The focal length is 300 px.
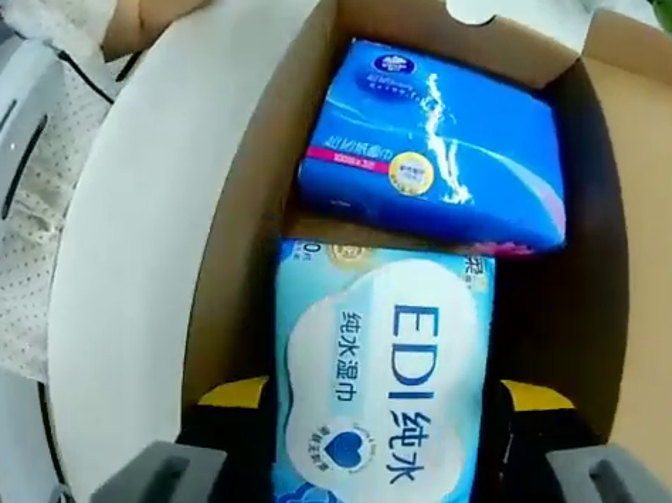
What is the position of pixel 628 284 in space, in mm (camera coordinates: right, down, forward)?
(116, 14, 75)

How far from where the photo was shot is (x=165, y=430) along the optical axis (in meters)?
0.149

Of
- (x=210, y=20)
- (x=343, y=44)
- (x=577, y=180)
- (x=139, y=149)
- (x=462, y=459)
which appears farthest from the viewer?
(x=210, y=20)

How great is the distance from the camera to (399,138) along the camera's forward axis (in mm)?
120

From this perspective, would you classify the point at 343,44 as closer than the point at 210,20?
Yes

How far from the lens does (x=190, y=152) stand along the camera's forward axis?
188 millimetres

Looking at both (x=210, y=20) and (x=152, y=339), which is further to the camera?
(x=210, y=20)

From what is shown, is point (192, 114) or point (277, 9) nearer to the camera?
point (192, 114)

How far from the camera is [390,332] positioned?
10.3 cm

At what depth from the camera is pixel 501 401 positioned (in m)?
0.085

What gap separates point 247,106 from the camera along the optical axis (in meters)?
0.196

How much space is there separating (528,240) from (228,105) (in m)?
0.216

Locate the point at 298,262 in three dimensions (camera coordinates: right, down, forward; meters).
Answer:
(-0.014, 0.004, 0.113)

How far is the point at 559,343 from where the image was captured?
11.0 centimetres

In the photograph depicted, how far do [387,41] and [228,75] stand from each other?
13.4cm

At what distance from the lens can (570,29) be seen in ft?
0.314

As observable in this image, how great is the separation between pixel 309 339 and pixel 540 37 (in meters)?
0.197

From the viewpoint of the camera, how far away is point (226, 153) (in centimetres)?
18.7

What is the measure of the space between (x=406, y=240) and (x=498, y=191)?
61 millimetres

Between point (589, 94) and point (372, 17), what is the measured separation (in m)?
0.132

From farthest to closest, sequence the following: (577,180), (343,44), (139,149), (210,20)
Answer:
(210,20) > (139,149) > (343,44) > (577,180)

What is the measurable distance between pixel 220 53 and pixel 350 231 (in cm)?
20.8

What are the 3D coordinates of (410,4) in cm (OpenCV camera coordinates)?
(3.5, -13.6, 11.8)
